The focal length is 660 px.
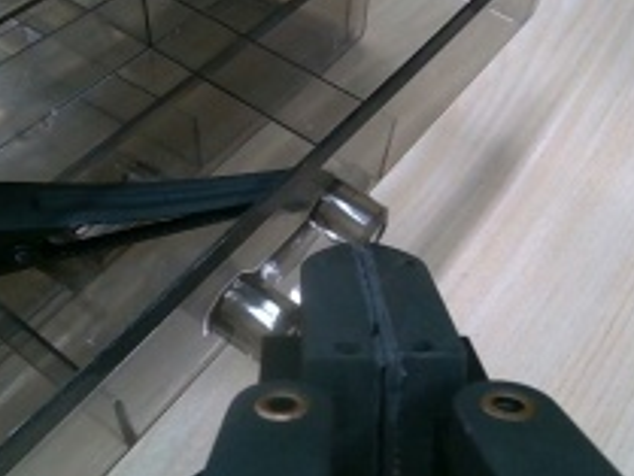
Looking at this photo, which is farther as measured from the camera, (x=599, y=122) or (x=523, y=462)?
(x=599, y=122)

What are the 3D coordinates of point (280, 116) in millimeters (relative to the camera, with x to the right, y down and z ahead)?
(-11, -36, 200)

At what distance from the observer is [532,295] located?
0.549 feet

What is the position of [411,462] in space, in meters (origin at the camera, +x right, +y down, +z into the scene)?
(0.011, 0.026, 0.077)

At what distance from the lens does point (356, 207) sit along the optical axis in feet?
0.43

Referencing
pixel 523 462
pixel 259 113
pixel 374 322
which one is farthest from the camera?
pixel 259 113

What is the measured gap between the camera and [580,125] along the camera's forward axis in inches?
8.17

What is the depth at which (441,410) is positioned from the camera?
0.250 ft

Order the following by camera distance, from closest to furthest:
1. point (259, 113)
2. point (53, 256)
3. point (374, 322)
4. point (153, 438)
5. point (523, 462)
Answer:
point (523, 462) → point (374, 322) → point (153, 438) → point (53, 256) → point (259, 113)

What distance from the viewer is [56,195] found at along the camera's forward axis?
135 mm

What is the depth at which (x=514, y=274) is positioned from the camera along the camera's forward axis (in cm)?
17.1

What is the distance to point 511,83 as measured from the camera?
21.8cm

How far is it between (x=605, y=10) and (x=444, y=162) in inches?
4.22

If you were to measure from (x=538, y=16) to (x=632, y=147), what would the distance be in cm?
6.7

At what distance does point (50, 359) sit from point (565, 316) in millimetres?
122

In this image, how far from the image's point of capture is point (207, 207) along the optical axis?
0.15 m

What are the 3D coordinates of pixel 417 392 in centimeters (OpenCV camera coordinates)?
(1.1, 1.8, 7.6)

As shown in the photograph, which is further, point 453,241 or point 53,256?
point 453,241

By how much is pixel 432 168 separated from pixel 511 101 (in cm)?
4.2

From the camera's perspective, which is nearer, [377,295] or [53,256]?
[377,295]

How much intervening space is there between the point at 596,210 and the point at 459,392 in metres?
0.13

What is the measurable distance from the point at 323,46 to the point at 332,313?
0.496 ft

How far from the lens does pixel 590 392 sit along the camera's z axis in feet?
0.50
